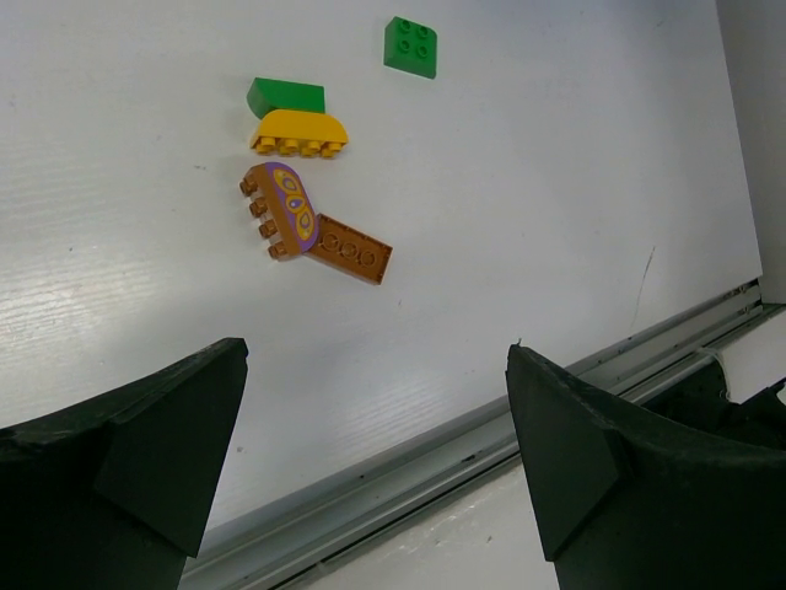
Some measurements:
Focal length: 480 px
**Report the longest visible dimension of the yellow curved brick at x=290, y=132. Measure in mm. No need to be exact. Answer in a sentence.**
I'd say 62 millimetres.

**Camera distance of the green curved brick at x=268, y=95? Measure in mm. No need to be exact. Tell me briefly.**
About 316 millimetres.

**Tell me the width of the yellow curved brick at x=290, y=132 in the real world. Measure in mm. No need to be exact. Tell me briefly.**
Close to 27 millimetres.

